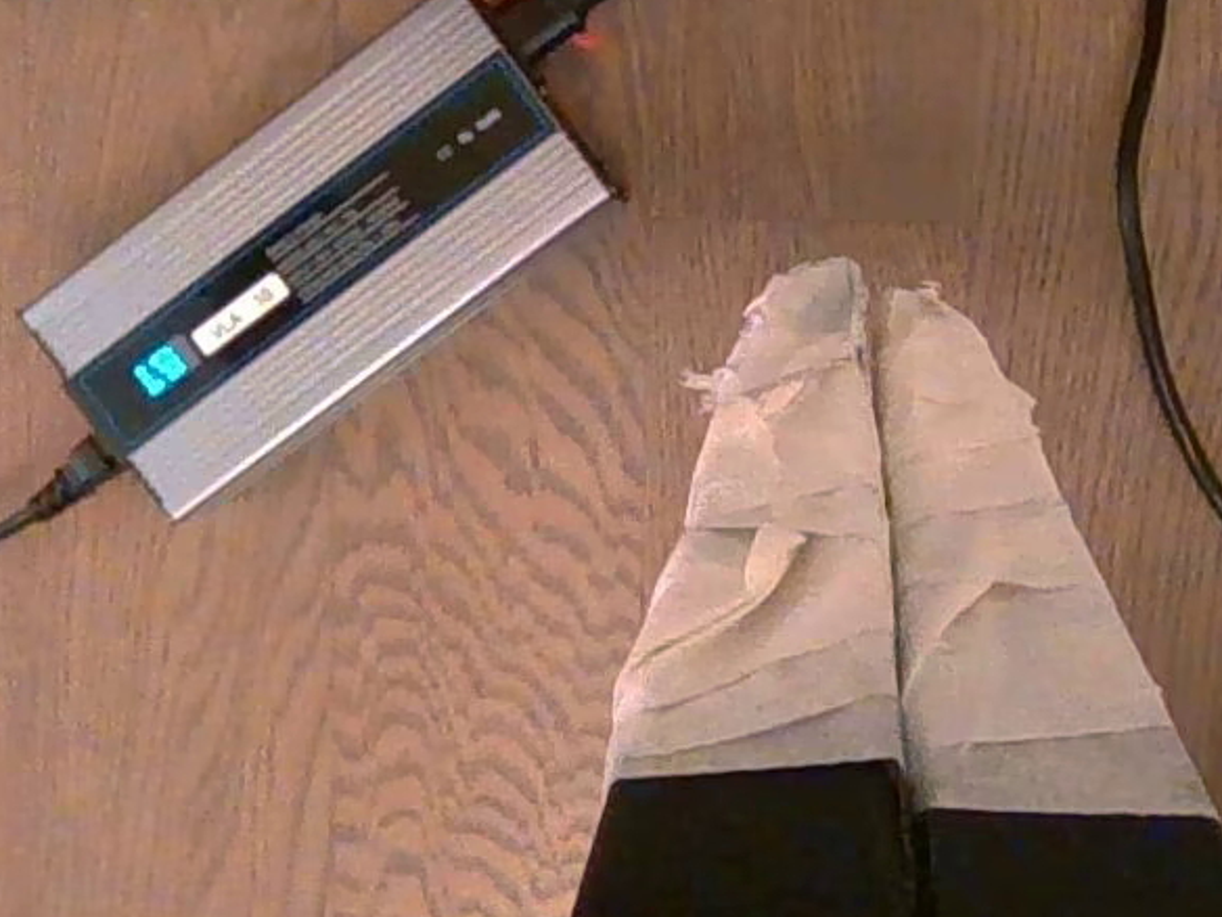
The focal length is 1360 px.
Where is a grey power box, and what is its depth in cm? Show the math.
Position in the image: (363, 220)
Opposite edges: (95, 429), (537, 87)
Size in the image = sqrt((537 - 95)^2 + (429 - 87)^2) = 559 px
Physical size ≈ 21.2 cm
Distance = focal length * physical size / size in the image = 1360 * 21.2 / 559 = 51.6 cm
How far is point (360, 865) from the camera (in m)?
0.581
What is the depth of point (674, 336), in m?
0.560
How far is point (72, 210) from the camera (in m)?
0.563
